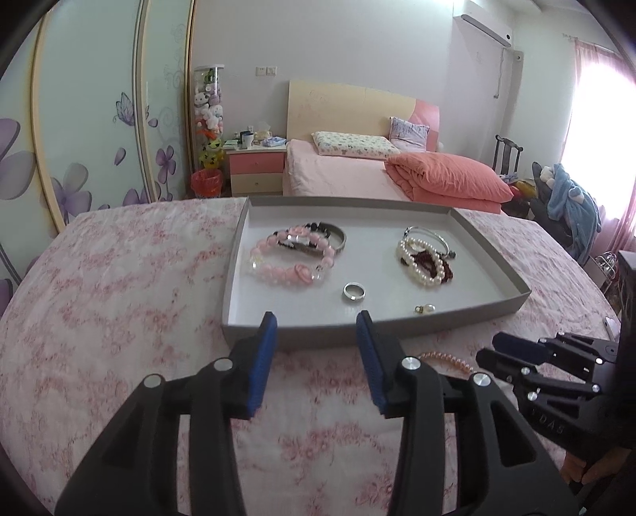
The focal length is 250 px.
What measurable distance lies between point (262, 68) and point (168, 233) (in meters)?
2.04

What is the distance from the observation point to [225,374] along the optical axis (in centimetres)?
7.0

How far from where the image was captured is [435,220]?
36.4 cm

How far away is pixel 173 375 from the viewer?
14.8cm

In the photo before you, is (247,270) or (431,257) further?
(431,257)

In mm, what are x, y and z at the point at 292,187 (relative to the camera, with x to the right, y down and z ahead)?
(-140, -406, 1347)

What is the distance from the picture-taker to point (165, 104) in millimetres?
1201

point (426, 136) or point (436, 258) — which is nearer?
point (436, 258)

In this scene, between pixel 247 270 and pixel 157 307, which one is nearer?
pixel 157 307

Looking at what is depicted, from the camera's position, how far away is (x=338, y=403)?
0.495ft

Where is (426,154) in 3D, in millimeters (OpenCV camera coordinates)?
(659, -633, 1271)

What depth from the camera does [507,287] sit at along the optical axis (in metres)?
0.24

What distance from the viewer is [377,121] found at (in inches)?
75.95

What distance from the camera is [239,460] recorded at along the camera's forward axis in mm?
109

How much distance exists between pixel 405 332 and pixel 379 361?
0.398 feet

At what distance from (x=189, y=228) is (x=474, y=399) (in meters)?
0.35

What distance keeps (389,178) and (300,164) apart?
1.887 ft

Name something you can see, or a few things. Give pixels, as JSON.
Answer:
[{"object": "tray", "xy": [251, 327]}]
